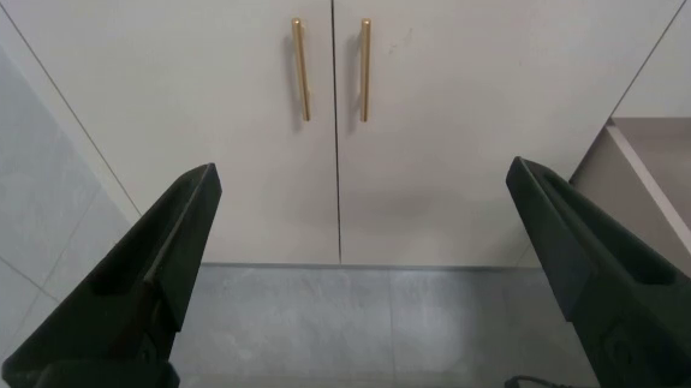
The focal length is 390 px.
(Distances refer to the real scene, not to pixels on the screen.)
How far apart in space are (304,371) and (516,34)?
28.73 inches

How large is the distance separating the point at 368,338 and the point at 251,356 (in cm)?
25.7

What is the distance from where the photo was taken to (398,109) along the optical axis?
1.793 ft

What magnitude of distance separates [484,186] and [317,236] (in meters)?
0.33

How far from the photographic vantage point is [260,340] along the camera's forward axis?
2.819ft

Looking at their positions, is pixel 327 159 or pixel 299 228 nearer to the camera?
pixel 327 159

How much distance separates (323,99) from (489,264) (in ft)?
1.92

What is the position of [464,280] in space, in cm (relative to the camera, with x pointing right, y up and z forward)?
(29.3, -21.3, 97.5)

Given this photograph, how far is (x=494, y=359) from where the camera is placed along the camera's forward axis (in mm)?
859

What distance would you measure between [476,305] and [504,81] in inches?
23.67

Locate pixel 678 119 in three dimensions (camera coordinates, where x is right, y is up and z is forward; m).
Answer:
(0.479, 0.107, 0.567)

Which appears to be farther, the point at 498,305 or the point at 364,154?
the point at 498,305

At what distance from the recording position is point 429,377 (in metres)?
0.83

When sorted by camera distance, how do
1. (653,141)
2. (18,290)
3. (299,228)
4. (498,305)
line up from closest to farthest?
(18,290) → (653,141) → (299,228) → (498,305)

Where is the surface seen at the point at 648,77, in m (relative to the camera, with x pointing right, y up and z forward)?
(0.393, 0.151, 0.510)

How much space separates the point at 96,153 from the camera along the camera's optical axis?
0.60 m

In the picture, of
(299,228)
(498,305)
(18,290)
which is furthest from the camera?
(498,305)

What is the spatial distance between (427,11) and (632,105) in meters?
0.34

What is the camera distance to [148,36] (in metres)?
0.46

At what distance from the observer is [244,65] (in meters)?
0.49

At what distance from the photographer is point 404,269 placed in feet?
3.24

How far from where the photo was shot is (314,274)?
3.181 ft

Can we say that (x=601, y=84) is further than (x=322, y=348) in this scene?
No
